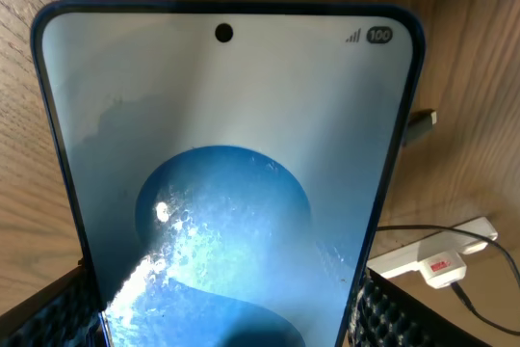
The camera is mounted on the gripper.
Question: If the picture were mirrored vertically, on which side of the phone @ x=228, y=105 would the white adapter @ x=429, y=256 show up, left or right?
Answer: right

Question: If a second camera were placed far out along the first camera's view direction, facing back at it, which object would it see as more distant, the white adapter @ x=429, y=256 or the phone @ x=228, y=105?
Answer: the phone

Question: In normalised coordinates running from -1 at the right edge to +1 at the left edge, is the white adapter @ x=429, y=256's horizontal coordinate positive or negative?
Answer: negative

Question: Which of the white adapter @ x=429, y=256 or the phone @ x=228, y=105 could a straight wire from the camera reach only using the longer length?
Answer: the white adapter

